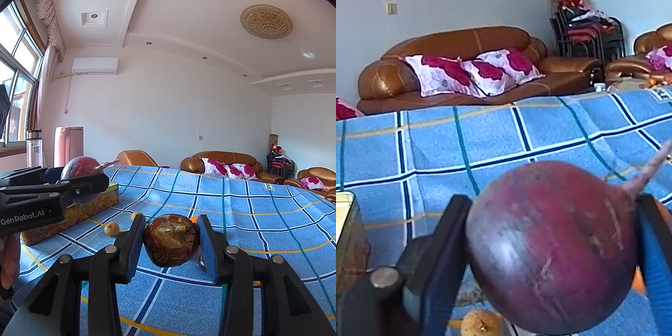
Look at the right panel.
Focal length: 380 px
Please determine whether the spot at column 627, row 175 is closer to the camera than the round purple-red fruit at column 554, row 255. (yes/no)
no

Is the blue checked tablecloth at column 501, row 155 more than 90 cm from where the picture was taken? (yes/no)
no

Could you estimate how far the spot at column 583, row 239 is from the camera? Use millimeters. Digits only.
90

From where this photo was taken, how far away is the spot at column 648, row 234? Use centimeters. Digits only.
9.6

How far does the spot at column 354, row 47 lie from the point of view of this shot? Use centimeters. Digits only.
260.4

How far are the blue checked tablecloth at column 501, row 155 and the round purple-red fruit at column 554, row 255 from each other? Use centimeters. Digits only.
37.8

